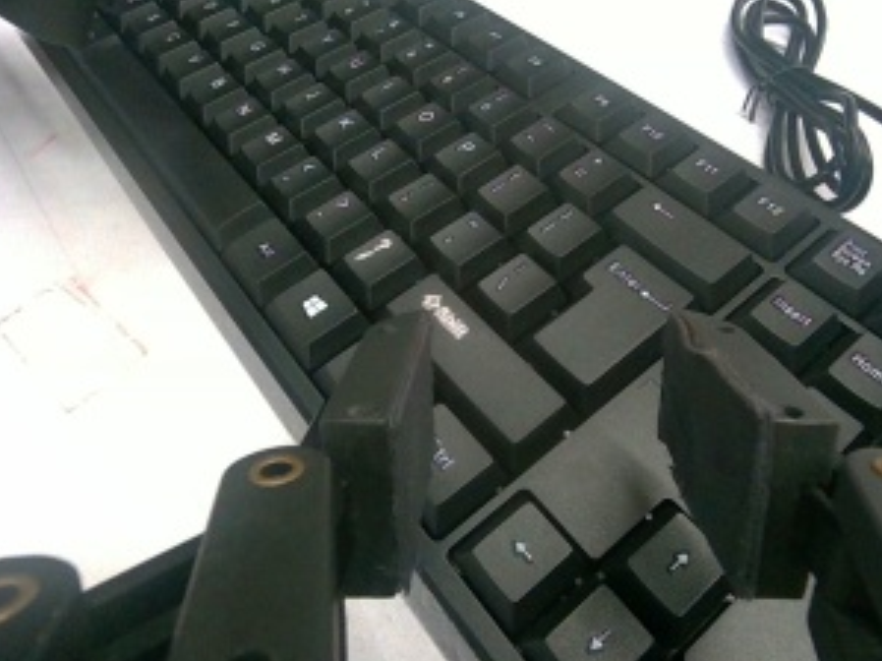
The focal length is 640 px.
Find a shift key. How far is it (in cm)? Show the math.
Position in the image: (511, 408)
Edge pixels: (445, 399), (504, 340)
Size in pixels = √((504 − 445)² + (399 − 340)²) = 83 px
Physical size ≈ 1.8 cm
Distance from the camera = focal length × physical size ÷ size in pixels = 640 × 1.8 ÷ 83 = 13.9 cm
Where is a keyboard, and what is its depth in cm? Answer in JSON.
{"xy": [390, 163], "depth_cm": 17.2}
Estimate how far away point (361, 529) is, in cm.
7.3
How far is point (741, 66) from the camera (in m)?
0.227
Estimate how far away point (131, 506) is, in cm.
14.2
